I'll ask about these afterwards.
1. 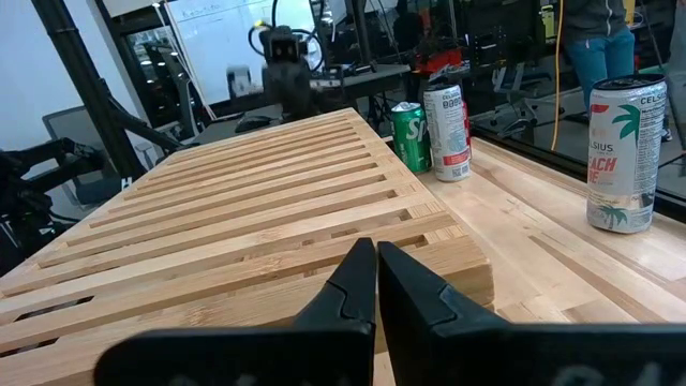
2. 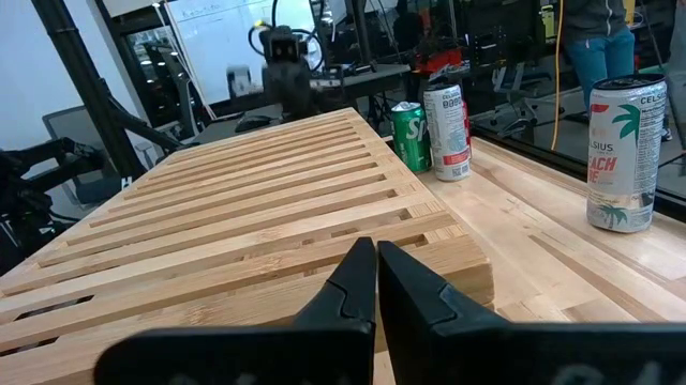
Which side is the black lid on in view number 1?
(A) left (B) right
B
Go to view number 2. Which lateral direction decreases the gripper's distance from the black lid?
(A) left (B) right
B
